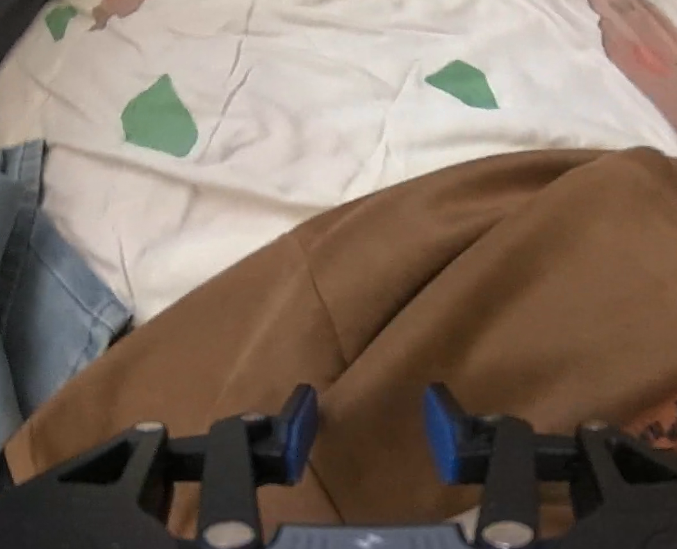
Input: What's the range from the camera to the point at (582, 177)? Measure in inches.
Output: ~7.7in.
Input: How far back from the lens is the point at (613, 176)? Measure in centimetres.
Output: ~19.6cm.
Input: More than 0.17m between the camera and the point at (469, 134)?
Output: Yep.
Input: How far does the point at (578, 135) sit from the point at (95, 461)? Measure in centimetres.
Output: ~32.7cm.
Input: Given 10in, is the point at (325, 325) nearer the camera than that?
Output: Yep.
